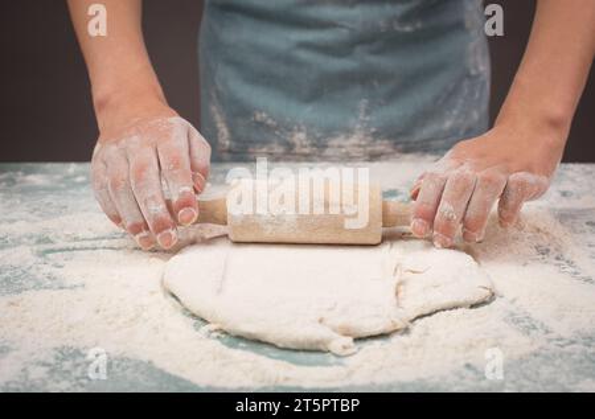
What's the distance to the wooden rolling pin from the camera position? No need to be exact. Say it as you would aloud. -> ninety-four centimetres
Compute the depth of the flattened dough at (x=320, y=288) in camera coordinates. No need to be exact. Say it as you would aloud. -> eighty-seven centimetres
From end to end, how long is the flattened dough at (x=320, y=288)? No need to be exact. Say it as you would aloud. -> twenty-five centimetres
